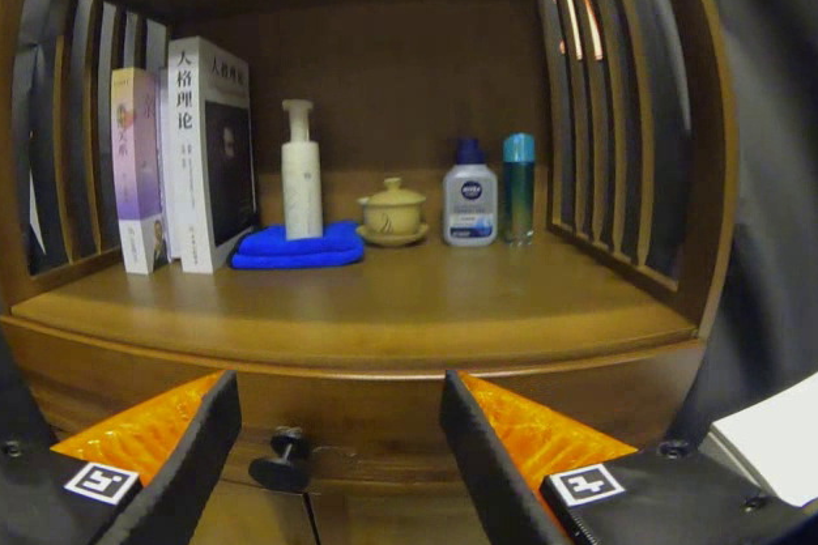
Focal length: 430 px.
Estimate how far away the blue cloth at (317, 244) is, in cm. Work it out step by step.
True span ≈ 12.7 cm
Endpoints: (237, 249), (362, 242)
Span in pixels = √((362 - 237)² + (249 - 242)²) = 125 px
Depth = focal length · true span / span in pixels = 430 · 12.7 / 125 = 43.7 cm
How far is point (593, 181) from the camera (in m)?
0.403
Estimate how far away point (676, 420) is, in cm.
20.2
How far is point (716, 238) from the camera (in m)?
0.190
